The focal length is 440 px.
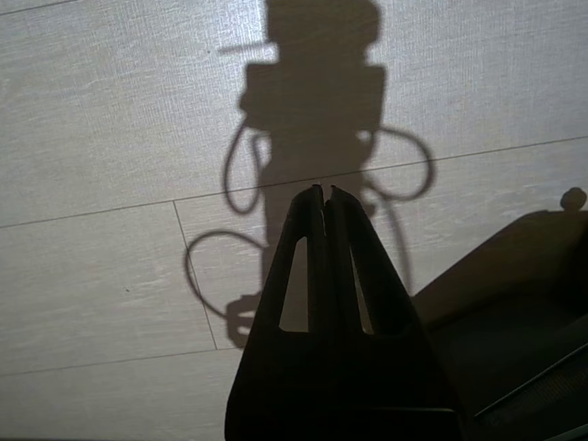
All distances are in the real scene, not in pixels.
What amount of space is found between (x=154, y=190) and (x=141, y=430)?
352 mm

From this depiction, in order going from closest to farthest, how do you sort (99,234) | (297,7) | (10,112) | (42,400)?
(297,7) < (10,112) < (99,234) < (42,400)

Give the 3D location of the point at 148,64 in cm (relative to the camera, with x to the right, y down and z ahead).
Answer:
(-13.5, -14.5, 40.3)

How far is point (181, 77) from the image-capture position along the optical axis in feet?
1.340

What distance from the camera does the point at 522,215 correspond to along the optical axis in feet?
1.537

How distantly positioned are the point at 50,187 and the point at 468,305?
47.7 centimetres

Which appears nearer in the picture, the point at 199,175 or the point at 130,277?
the point at 199,175

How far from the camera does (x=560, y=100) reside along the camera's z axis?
1.379 ft

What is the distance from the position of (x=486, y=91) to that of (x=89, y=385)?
57.4cm

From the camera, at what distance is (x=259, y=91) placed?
16.30 inches

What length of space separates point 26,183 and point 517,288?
547 millimetres

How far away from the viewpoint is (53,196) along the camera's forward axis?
17.97 inches

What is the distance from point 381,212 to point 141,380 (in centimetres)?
36.8

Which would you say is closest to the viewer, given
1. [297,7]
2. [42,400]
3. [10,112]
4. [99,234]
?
[297,7]

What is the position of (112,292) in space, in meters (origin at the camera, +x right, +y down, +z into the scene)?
(-0.209, 0.083, 0.504)

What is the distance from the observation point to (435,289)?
0.504m

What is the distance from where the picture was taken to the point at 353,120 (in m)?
0.426

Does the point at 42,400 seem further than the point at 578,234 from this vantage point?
Yes

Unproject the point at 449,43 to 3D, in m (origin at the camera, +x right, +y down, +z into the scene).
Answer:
(0.140, -0.160, 0.399)

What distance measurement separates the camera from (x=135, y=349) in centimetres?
53.7

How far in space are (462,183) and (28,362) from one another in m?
0.559

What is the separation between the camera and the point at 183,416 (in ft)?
1.912
